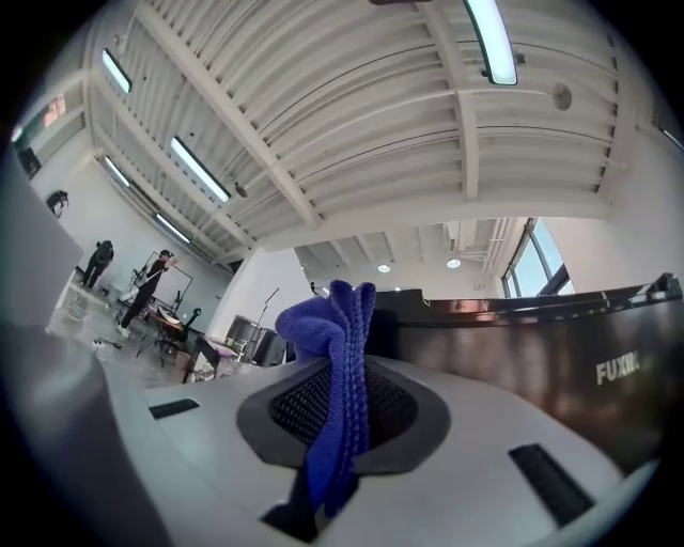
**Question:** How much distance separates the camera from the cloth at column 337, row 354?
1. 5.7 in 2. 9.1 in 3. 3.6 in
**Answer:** 3

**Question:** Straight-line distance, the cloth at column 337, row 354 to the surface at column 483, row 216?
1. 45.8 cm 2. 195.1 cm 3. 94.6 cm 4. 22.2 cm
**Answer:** 2

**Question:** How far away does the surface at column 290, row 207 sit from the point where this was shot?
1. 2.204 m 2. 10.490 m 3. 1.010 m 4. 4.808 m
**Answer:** 1

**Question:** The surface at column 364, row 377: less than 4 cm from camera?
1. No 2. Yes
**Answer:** 1

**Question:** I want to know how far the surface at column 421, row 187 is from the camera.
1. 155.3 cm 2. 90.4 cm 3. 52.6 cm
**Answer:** 1

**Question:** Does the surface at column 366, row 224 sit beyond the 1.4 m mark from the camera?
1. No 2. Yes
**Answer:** 2

